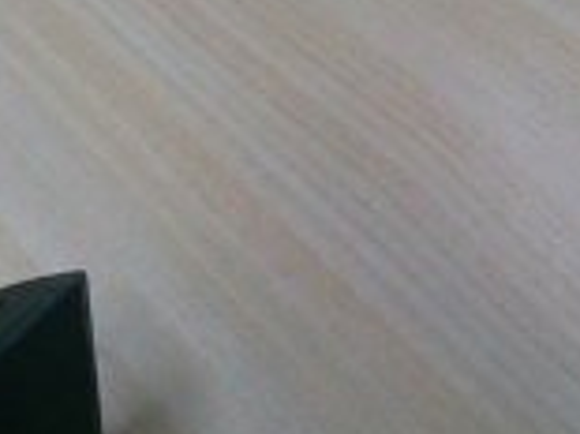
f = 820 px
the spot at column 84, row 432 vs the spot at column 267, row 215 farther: the spot at column 267, row 215
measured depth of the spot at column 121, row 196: 11.8 cm
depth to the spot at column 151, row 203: 11.7 cm
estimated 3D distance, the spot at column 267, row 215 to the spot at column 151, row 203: 1.6 cm
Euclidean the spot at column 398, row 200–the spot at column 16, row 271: 5.2 cm
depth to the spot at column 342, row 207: 11.3 cm
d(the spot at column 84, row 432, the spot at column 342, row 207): 4.5 cm
